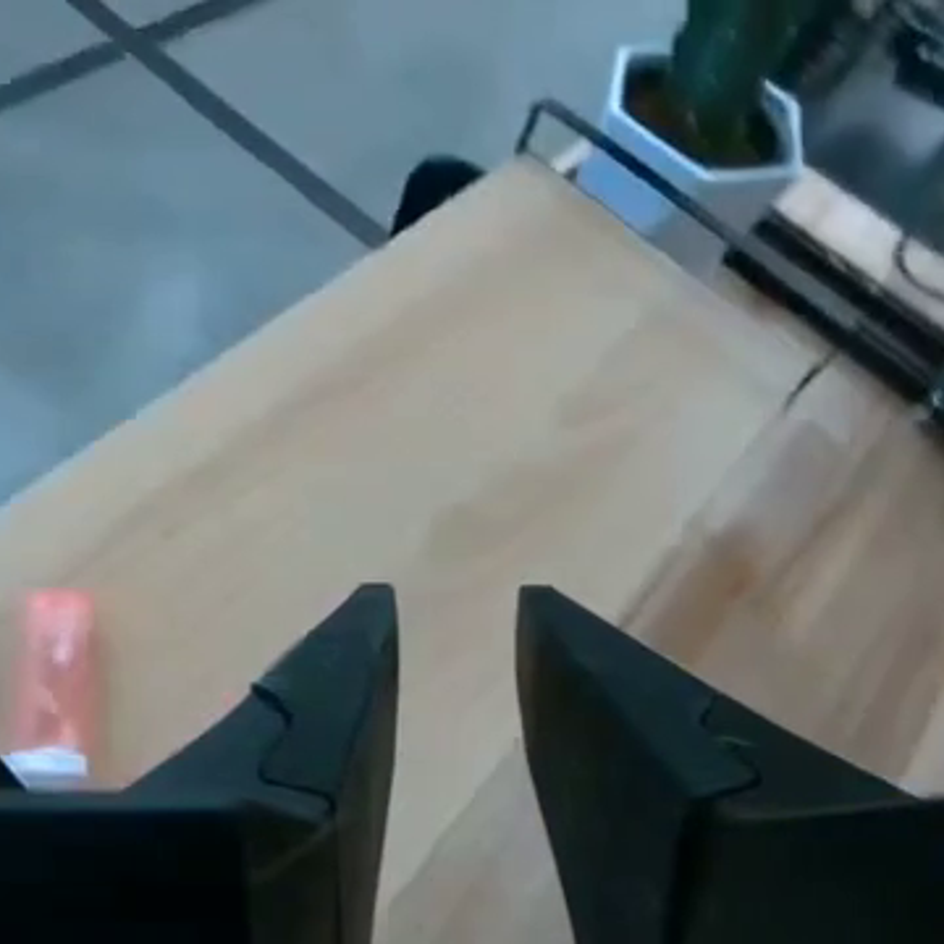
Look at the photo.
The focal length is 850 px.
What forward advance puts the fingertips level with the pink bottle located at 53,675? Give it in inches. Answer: Around 5.9 inches.
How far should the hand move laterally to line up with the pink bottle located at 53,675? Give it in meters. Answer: 0.126 meters left.
